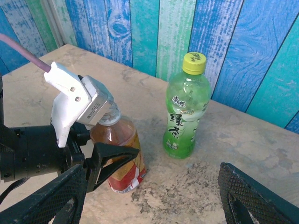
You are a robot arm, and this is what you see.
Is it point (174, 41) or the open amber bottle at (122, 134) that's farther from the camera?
Point (174, 41), by depth.
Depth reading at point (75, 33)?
0.707 m or so.
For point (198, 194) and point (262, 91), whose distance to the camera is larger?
Point (262, 91) is further away.
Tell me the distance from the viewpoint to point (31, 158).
Roughly 0.189 m from the viewpoint.
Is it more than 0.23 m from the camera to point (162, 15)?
Yep.
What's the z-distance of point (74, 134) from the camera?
Around 0.216 m.
